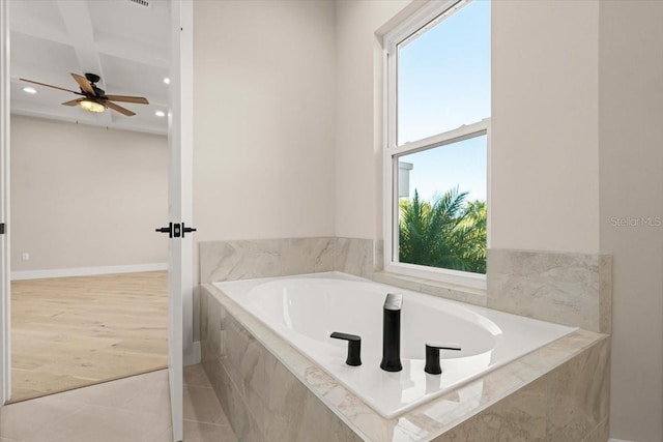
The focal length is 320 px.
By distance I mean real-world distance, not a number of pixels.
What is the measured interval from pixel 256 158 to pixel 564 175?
184 cm

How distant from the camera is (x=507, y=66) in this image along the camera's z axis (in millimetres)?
1472

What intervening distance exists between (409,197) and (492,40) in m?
0.97

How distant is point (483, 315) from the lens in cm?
141

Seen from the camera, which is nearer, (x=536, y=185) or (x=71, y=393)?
(x=536, y=185)

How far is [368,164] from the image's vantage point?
7.65 feet

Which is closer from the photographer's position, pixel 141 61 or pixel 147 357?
pixel 147 357

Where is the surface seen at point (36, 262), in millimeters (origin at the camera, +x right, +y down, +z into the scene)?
(-4557, 641, 4988)

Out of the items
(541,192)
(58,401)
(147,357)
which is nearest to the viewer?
(541,192)

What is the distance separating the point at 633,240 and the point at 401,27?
1.78 meters

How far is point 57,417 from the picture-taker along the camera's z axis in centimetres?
151

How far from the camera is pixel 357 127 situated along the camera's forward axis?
244cm

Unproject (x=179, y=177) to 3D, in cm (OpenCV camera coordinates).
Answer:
(-62, -18, 132)

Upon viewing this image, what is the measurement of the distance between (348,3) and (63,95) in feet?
14.3

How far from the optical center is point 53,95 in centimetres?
448

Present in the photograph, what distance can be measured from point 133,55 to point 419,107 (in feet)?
10.1

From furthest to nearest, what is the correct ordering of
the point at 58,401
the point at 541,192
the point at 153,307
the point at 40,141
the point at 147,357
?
the point at 40,141
the point at 153,307
the point at 147,357
the point at 58,401
the point at 541,192

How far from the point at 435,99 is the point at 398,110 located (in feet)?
1.09

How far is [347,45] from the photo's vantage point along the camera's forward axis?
257cm

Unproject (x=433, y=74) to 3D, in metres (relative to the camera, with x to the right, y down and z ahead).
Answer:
(0.64, -0.93, 2.03)

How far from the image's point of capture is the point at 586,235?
1.21 meters

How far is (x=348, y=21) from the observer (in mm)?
2549
